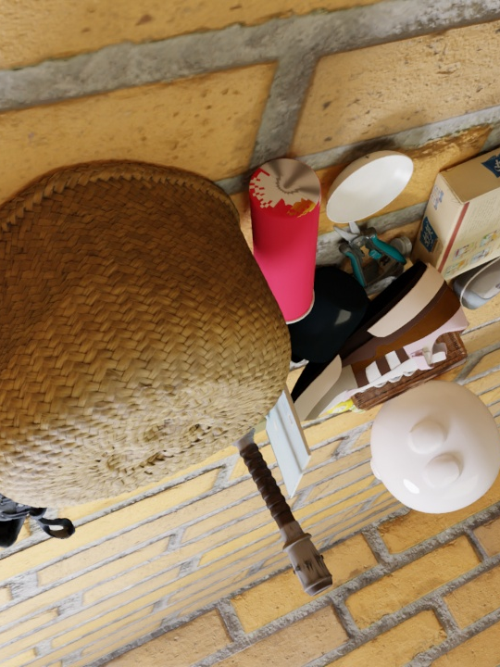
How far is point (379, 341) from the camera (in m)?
1.086
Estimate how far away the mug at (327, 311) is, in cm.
107.0
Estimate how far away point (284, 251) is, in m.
0.847
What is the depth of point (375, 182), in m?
0.877
